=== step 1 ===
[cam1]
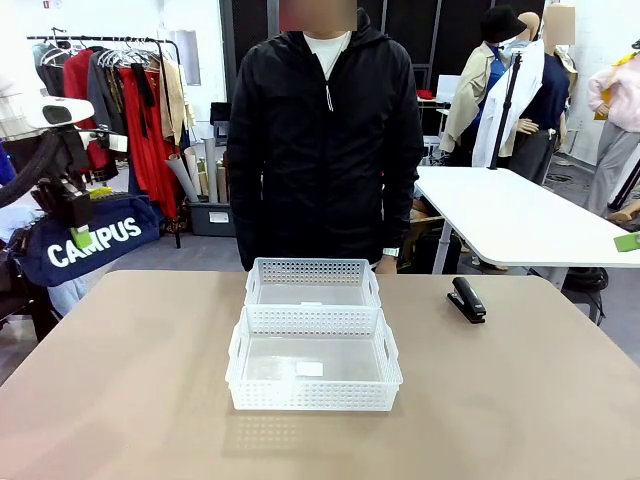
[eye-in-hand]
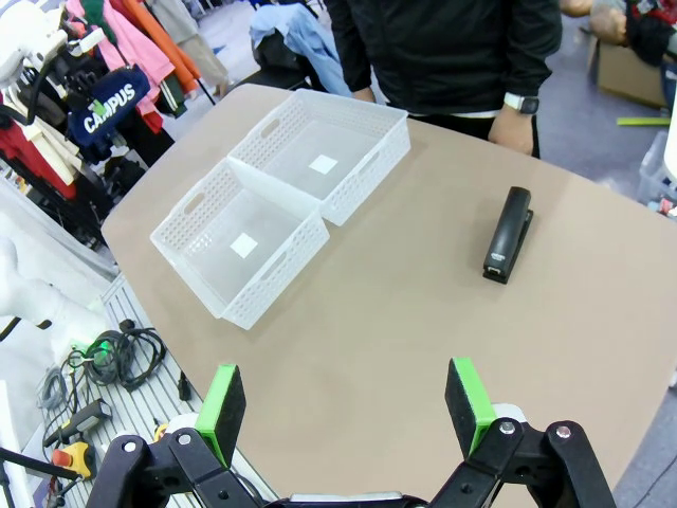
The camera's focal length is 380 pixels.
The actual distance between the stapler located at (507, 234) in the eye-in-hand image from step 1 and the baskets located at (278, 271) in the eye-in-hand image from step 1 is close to 12.2 in.
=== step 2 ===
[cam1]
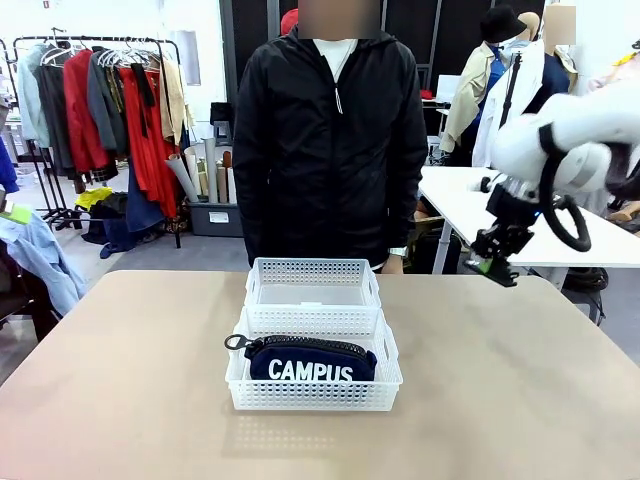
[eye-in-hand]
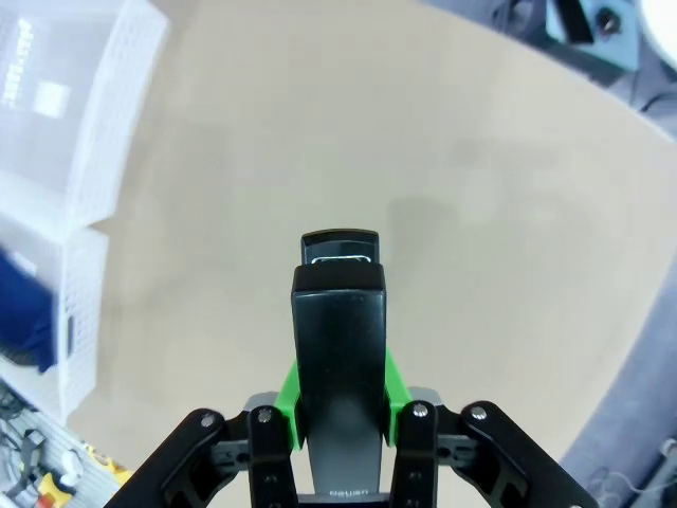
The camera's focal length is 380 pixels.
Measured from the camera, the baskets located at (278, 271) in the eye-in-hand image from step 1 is 21.2 in away.
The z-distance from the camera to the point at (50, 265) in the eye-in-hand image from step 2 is 13.6 in.
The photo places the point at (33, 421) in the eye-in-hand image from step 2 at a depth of 24.0 in.
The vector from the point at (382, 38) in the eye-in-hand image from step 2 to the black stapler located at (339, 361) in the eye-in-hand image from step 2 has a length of 9.8 in.
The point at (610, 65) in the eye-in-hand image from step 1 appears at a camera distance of 58.2 in.
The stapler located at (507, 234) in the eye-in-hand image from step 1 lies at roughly 17.1 in from the camera.
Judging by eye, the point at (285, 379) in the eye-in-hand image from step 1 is 19.5 in from the camera.
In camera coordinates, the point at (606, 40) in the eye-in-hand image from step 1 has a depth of 54.2 in.
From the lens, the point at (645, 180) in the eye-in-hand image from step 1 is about 48.4 in away.
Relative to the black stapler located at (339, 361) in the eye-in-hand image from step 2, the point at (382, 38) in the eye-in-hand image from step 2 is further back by 5.5 in.
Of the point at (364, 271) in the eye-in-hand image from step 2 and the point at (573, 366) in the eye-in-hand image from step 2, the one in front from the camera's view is the point at (364, 271) in the eye-in-hand image from step 2.
